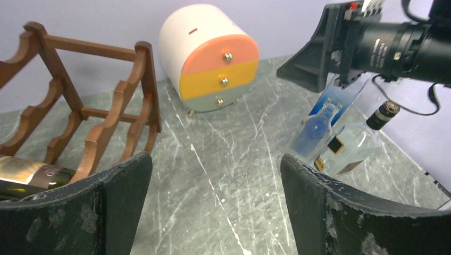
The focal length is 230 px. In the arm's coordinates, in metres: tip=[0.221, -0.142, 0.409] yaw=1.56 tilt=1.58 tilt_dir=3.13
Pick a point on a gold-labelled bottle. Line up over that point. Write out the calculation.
Gold-labelled bottle: at (28, 177)
Spot straight below the gripper: below the image
Gap right in the image ≈ -0.245 m
Gap up in the image ≈ 0.068 m
Image right, in the arm's axes = (cos(yaw), sin(yaw)) = (cos(1.56), sin(1.56)) = (0.011, 1.000)
Image up, in the arm's axes = (-sin(yaw), cos(yaw)) = (-1.000, 0.011)
Move = gap right × image right + gap up × image up = -0.245 × (0.011, 1.000) + 0.068 × (-1.000, 0.011) = (-0.071, -0.244) m
Goal = tip + move = (0.221, -0.142) + (-0.071, -0.244) = (0.150, -0.386) m
Length of the move = √((-0.071)² + (-0.244)²) = 0.254 m
Lined up before the move (within 0.02 m)? 0.254 ≥ 0.02, so no
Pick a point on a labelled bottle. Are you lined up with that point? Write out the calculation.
Labelled bottle: at (356, 143)
Spot straight below the gripper: below the image
Gap right in the image ≈ 0.308 m
Gap up in the image ≈ 0.195 m
Image right, in the arm's axes = (cos(yaw), sin(yaw)) = (cos(1.56), sin(1.56)) = (0.011, 1.000)
Image up, in the arm's axes = (-sin(yaw), cos(yaw)) = (-1.000, 0.011)
Move = gap right × image right + gap up × image up = 0.308 × (0.011, 1.000) + 0.195 × (-1.000, 0.011) = (-0.192, 0.310) m
Goal = tip + move = (0.221, -0.142) + (-0.192, 0.310) = (0.029, 0.168) m
Length of the move = √((-0.192)² + 0.310²) = 0.365 m
Lined up (within 0.02 m)? 0.365 ≥ 0.02, so no
